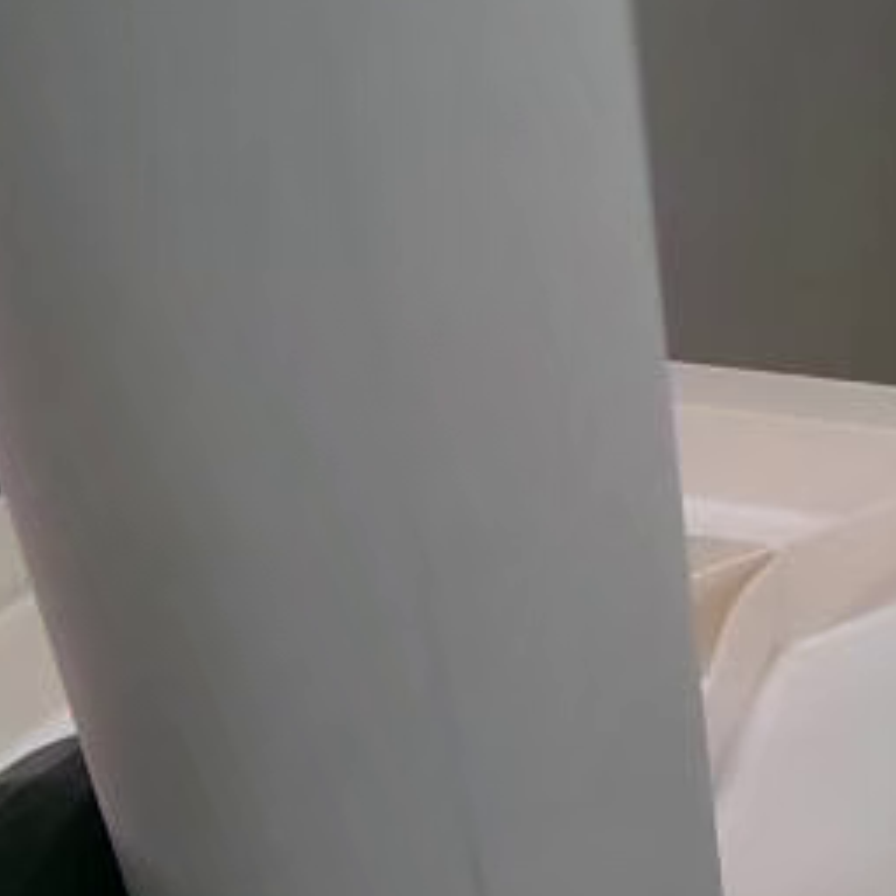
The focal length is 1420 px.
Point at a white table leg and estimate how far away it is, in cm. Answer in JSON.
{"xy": [379, 593], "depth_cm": 6.5}
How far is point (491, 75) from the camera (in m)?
0.060
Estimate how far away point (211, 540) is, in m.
0.065
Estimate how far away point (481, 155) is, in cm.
6.1
